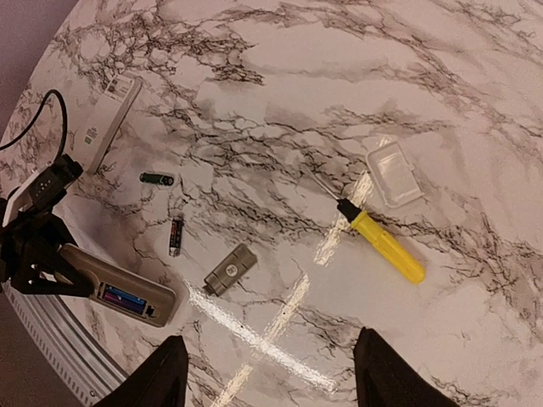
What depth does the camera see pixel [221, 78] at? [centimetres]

Around 31.0 centimetres.

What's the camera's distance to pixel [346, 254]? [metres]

0.251 metres from the camera.

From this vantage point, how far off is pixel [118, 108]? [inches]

Estimated at 13.1 inches.

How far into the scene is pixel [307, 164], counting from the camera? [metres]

It's 0.271 metres away.

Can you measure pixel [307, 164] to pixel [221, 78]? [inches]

Roughly 5.6 inches.

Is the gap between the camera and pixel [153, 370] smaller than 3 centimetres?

Nope

